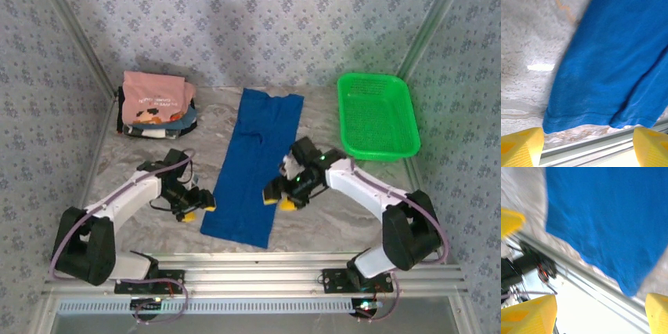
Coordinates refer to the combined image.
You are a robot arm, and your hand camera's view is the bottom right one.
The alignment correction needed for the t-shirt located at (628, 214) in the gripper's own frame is 3.4 cm right and 3.5 cm up.
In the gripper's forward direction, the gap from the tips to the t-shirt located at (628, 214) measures 10.2 cm.
